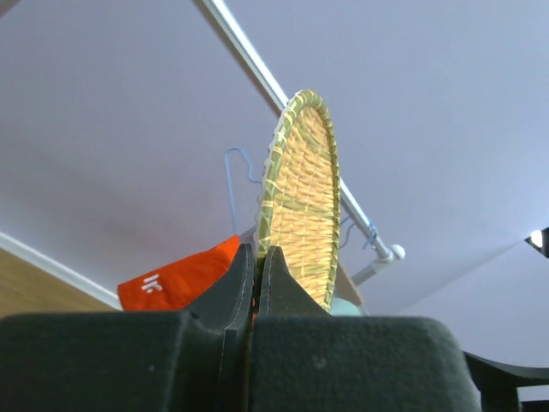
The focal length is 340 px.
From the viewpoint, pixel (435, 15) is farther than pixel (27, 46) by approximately 96 millimetres.
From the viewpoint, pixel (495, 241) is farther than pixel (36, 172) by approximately 419 millimetres.
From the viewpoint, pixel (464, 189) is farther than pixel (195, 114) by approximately 252 millimetres.
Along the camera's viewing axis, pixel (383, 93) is 640 millimetres out.
